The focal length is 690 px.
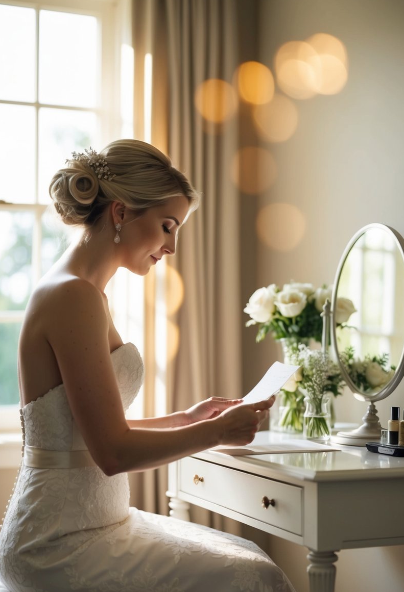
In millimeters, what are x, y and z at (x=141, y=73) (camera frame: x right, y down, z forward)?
(-255, -943, 2934)

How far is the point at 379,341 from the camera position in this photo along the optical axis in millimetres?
2184

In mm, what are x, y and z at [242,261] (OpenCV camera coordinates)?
(184, -159, 3165)

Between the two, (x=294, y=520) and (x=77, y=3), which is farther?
(x=77, y=3)

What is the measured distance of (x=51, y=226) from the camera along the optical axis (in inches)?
78.1

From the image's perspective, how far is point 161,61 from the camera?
2964mm

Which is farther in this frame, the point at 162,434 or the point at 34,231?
the point at 34,231

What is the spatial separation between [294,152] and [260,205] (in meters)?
0.34

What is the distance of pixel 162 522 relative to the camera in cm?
186

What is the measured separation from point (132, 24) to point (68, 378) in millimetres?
1900

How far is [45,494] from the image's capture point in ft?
5.28

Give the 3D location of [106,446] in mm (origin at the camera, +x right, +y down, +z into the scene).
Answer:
(-208, 329, 1509)

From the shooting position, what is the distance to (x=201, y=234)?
2.96 meters

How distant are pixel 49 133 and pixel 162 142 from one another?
55cm

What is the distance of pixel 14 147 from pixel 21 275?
1.86 feet

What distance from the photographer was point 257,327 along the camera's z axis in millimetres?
3171

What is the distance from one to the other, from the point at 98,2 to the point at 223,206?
43.4 inches

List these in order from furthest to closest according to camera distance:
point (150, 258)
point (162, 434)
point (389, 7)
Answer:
1. point (389, 7)
2. point (150, 258)
3. point (162, 434)

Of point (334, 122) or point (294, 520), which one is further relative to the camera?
point (334, 122)

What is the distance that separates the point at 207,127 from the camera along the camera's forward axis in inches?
118

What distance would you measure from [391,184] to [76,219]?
1062mm

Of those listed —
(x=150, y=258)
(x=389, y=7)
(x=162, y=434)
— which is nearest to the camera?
(x=162, y=434)

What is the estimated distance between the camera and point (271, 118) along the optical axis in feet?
10.0
